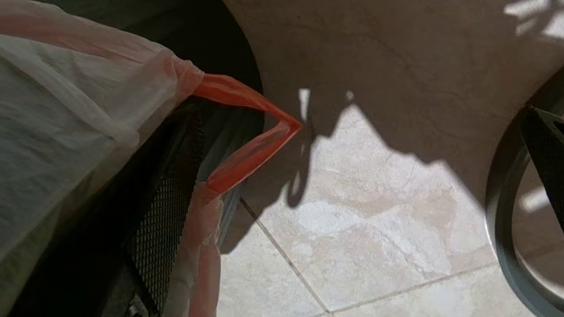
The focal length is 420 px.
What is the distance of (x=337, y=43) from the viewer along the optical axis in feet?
0.786

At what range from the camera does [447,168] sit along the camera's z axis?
0.266m

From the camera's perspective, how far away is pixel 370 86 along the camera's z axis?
24.9 centimetres

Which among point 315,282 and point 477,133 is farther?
point 315,282

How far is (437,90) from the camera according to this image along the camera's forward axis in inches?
9.51

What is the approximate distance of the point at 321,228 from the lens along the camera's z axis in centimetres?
31.3

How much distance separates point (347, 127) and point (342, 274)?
130 millimetres

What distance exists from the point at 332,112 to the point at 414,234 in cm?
11.1

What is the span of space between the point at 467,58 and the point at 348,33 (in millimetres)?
70

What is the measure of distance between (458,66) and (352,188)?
0.107m

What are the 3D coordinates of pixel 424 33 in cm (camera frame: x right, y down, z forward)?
(8.0, -7.0, 22.7)

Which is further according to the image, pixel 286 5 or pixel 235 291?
pixel 235 291

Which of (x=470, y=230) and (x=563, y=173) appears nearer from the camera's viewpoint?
(x=563, y=173)

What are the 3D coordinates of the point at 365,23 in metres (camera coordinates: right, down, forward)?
(0.047, -0.076, 0.231)

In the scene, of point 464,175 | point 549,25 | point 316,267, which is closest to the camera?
point 549,25

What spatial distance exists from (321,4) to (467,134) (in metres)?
0.119

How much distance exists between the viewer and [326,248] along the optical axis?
1.057 feet

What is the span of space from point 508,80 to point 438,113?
0.044 metres

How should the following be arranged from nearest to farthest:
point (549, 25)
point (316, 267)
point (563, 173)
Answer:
point (563, 173)
point (549, 25)
point (316, 267)

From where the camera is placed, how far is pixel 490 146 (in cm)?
25.2

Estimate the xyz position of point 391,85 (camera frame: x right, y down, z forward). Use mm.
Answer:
(65, -44, 246)

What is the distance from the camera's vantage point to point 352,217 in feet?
0.991

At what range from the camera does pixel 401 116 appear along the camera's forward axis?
254 millimetres
